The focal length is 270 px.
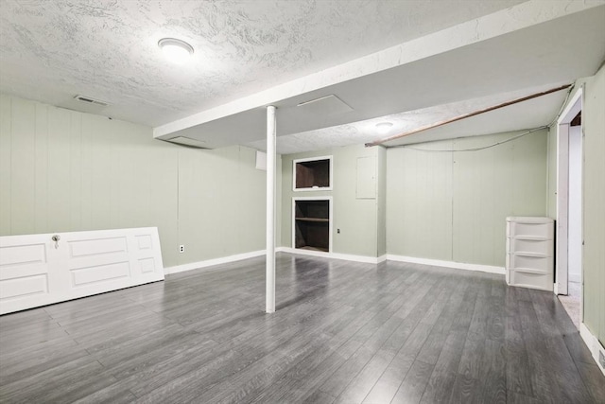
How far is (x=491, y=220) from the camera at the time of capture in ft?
15.2

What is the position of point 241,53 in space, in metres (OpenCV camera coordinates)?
(-0.51, -1.24, 2.27)

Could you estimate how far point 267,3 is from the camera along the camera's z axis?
1697 mm

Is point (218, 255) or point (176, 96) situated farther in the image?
point (218, 255)

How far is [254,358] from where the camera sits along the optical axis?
2064mm

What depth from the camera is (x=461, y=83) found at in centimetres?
235

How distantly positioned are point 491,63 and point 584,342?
7.90 feet

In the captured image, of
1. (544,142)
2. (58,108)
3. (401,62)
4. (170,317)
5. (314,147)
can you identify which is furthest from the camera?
(314,147)

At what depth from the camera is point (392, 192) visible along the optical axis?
18.6ft

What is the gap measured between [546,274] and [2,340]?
606cm

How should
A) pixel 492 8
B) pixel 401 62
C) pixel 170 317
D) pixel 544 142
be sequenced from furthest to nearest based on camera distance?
pixel 544 142 → pixel 170 317 → pixel 401 62 → pixel 492 8

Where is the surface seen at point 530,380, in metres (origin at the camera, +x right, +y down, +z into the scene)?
(1.51, 1.18, 1.80)

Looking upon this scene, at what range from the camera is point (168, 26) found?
6.31 feet

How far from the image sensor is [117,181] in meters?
4.06

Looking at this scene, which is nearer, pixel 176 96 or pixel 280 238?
pixel 176 96

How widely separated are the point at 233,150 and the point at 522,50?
4.90 meters

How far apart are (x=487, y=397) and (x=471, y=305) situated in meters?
1.77

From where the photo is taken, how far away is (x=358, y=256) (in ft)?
18.5

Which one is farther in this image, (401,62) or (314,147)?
(314,147)

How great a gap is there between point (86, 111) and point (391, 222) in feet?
17.9

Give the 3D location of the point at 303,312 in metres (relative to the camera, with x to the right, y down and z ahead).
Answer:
(0.02, 1.20, 2.95)

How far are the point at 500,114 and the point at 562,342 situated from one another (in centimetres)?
279

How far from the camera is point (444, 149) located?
16.7 feet
